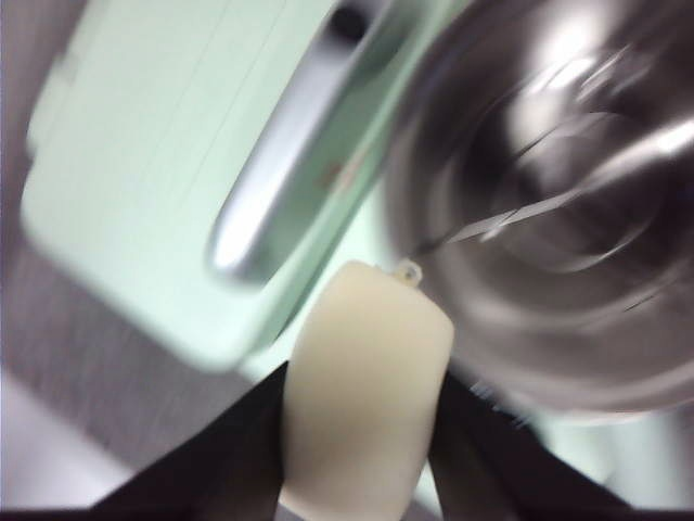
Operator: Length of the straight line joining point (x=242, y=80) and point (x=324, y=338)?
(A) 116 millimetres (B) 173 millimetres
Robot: B
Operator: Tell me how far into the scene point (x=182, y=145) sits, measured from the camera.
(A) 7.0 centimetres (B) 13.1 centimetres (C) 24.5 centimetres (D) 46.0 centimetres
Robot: C
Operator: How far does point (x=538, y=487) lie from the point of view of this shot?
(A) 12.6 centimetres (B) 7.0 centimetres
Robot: B
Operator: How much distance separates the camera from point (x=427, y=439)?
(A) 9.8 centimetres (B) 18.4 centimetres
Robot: A
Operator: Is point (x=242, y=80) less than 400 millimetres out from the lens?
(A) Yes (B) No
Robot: A
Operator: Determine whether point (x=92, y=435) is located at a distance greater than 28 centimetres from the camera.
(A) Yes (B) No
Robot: A
